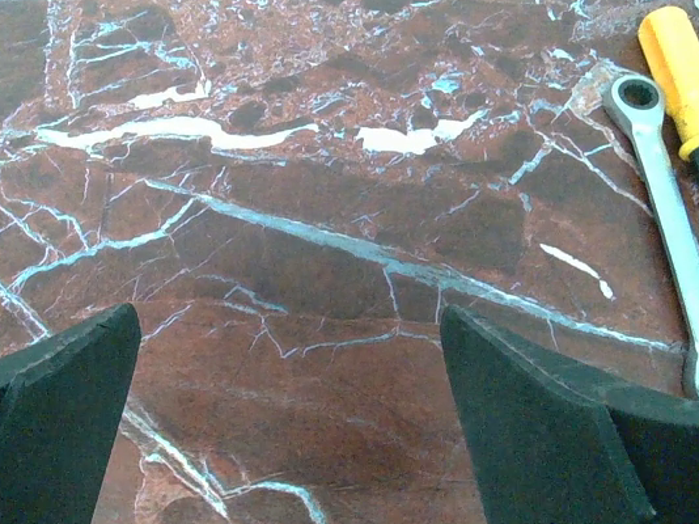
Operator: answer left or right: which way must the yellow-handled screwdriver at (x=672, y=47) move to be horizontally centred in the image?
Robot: Left
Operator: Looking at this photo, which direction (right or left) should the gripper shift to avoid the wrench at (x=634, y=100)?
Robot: Left
